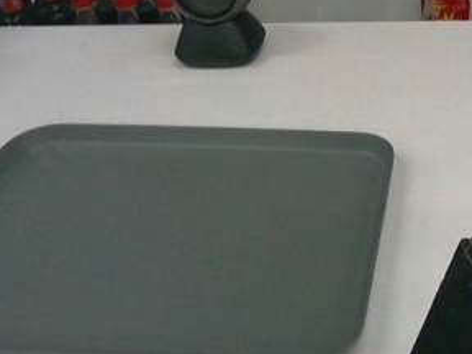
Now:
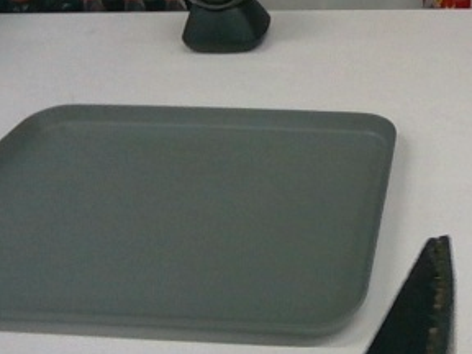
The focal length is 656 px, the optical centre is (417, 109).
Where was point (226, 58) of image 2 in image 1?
[220, 73]
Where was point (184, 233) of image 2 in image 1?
[174, 262]
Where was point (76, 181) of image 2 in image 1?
[62, 205]
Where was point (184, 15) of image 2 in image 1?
[177, 28]
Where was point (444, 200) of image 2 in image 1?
[444, 225]
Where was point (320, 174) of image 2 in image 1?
[315, 197]
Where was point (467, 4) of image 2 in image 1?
[466, 13]
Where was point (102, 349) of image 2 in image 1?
out of view
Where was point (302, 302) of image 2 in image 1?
[296, 337]
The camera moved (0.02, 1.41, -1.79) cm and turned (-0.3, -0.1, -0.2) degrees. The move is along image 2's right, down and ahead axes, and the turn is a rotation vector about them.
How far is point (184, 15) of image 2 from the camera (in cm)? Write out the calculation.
In image 1: (177, 28)
Lens distortion: small
Corrected for the turn = (177, 28) rotated by (0.3, 0.1, 0.2) degrees = (178, 24)
Parallax in y = 24 - 15 = 9 px, too small to triangulate
Depth by eye ≈ 86.4 cm
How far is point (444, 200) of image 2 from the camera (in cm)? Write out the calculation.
In image 1: (444, 225)
Lens distortion: small
Corrected for the turn = (444, 225) rotated by (0.3, 0.1, 0.2) degrees = (445, 222)
Parallax in y = 222 - 200 = 22 px
Pixels from centre = 222 - 109 = 113 px
Depth = (focal length × move down - pixels from centre × move ahead) / parallax = (656 × 1.41 - 113 × (-1.79)) / 22 = (924.96 - (-202.27)) / 22 = 1127.23 / 22 = 51.2 cm
